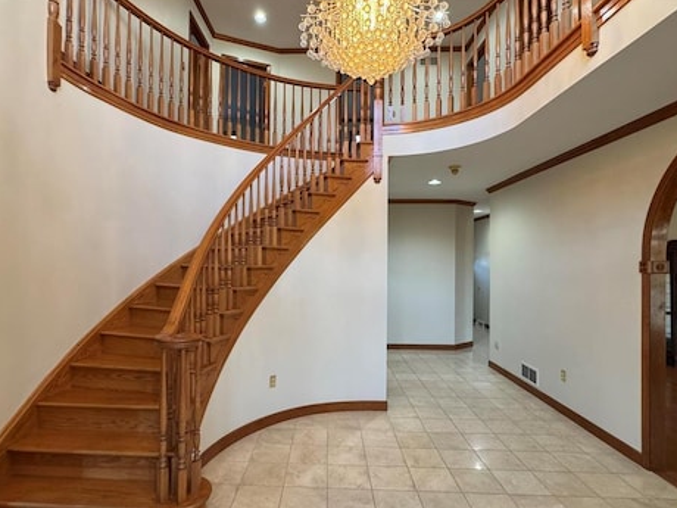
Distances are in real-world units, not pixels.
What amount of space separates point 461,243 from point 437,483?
506 centimetres

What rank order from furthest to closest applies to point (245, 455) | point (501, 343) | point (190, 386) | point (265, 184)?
point (501, 343)
point (265, 184)
point (245, 455)
point (190, 386)

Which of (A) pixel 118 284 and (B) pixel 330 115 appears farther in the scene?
(B) pixel 330 115

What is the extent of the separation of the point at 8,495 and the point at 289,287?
2.40 meters

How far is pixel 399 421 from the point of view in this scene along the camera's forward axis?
380 centimetres

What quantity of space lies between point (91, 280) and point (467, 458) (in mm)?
3328

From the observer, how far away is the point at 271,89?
5446 mm

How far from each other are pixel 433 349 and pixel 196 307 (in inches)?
206

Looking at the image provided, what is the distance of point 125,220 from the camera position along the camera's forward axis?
11.0 ft

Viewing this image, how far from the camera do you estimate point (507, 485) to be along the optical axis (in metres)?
2.73

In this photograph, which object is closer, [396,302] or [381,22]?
[381,22]

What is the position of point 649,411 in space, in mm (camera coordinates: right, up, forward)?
(2331, -1189, 3059)

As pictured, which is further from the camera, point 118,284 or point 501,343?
point 501,343

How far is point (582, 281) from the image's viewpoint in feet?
12.6

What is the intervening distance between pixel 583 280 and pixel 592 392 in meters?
1.02

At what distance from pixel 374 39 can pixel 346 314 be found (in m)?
2.58

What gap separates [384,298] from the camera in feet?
13.5

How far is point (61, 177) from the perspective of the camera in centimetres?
269

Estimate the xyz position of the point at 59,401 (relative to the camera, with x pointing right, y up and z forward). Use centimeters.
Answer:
(-194, -102, 254)

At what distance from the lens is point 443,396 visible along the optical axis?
4575mm

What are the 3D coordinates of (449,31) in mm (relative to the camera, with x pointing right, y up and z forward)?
(1039, 2105, 3741)

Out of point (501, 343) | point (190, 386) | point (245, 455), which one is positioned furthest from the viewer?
point (501, 343)

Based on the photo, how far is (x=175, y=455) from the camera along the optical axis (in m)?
2.16
